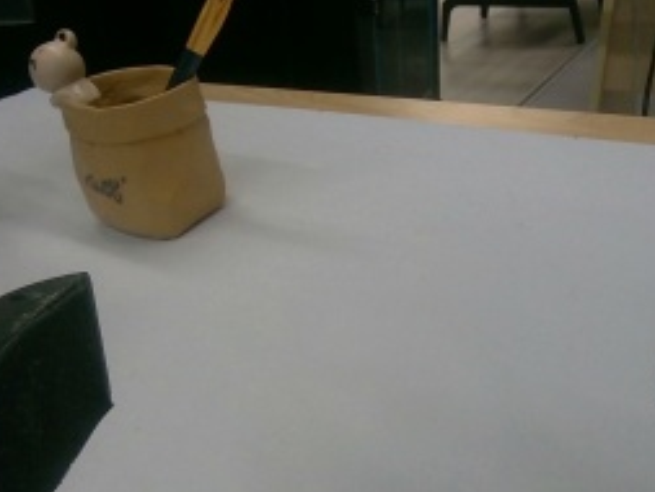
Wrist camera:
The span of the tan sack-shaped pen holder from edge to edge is 7.8 centimeters.
